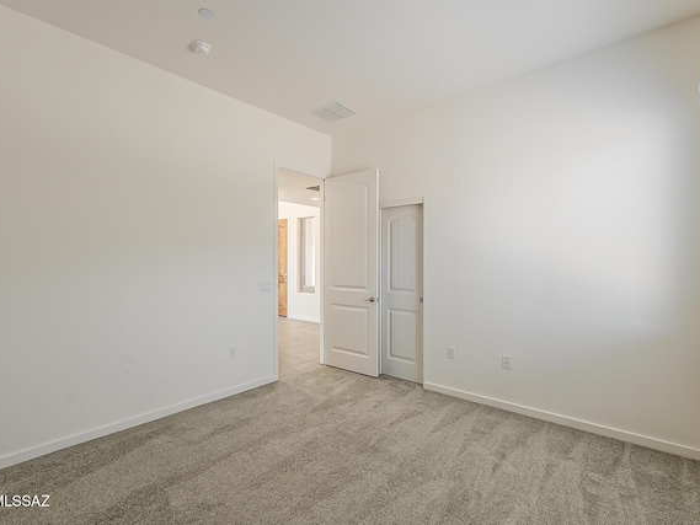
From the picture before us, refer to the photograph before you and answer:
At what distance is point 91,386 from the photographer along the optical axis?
2.60 m

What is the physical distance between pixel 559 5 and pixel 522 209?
1.45 metres

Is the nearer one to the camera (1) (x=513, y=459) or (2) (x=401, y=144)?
(1) (x=513, y=459)

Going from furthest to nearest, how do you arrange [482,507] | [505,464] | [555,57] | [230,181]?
[230,181]
[555,57]
[505,464]
[482,507]

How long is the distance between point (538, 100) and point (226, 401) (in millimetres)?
3815

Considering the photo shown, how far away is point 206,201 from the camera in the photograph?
3316 millimetres

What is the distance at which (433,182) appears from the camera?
373 cm

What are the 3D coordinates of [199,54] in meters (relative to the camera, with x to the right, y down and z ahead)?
(-1.17, -1.61, 2.77)

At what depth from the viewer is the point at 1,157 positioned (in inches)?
87.5

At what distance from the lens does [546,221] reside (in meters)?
3.05

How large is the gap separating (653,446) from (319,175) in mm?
3910

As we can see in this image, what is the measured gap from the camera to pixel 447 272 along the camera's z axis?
3637mm

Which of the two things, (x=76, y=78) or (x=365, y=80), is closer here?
(x=76, y=78)

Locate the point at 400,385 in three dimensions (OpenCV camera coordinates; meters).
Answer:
(0.53, 1.31, 3.88)

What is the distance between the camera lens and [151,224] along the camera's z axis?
2951 millimetres

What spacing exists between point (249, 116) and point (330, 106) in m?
0.84

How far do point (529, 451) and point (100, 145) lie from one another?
3.79 metres

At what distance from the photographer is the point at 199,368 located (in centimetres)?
328

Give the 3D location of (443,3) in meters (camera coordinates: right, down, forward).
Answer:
(0.58, -1.62, 2.29)

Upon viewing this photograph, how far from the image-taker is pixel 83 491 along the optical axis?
2.00 m

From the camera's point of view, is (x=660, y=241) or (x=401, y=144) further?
(x=401, y=144)

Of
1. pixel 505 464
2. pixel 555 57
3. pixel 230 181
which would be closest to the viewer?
pixel 505 464

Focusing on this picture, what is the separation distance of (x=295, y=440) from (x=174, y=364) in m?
1.30
